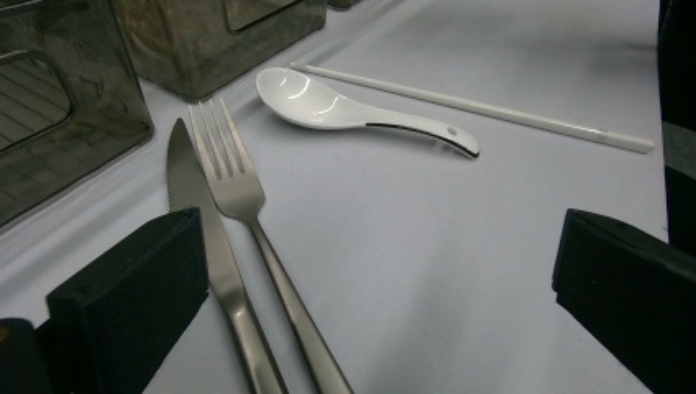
For my depth test, please say which of the point at (187, 104) and the point at (457, 294) is the farther object. Return JSON.
=> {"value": "point at (187, 104)"}
Need the farther of the point at (345, 69) and the knife at (219, 250) from the camera. Return JSON.
=> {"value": "point at (345, 69)"}
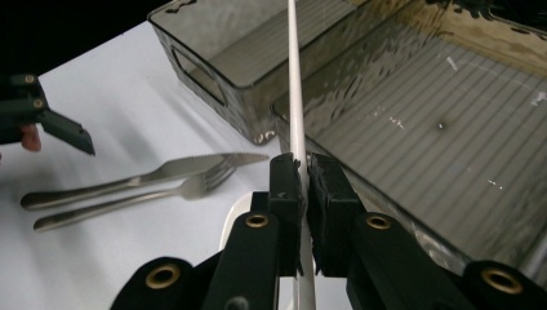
Need the farther of the point at (453, 206) and the point at (67, 43) from the camera. Return JSON.
=> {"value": "point at (67, 43)"}
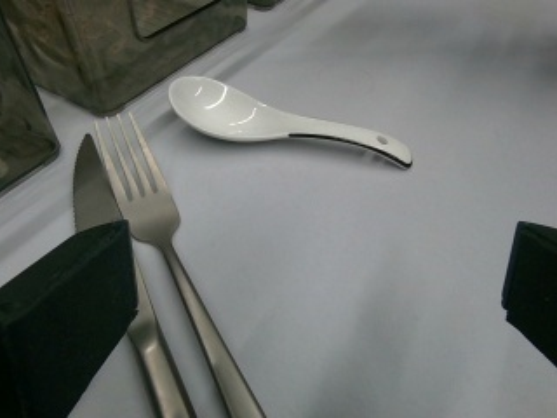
Need the farther of the white ceramic spoon at (249, 117) and the point at (538, 310) from the camera. Return JSON.
=> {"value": "white ceramic spoon at (249, 117)"}
